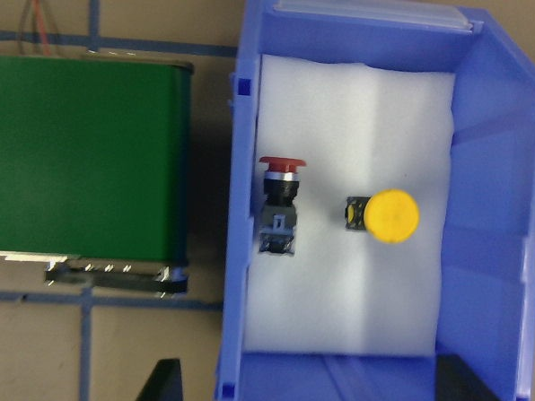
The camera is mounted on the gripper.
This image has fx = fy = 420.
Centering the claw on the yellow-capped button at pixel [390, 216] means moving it 0.068m right and 0.042m up.
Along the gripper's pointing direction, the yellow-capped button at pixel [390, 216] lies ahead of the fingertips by 0.137m.
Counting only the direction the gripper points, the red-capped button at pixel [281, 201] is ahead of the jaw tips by 0.174m.
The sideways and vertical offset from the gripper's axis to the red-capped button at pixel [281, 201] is 0.007m left and 0.050m up.
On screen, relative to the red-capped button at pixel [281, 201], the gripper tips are lower.
